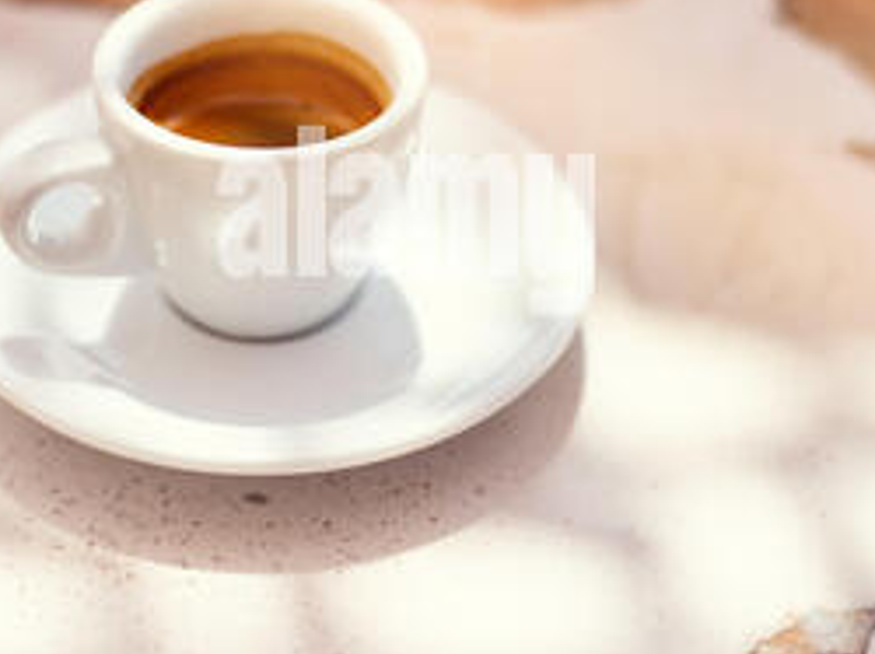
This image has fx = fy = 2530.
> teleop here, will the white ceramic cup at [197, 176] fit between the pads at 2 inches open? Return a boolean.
false
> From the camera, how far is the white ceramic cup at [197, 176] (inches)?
17.6 inches
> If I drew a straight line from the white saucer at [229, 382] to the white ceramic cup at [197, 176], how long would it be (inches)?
1.7 inches
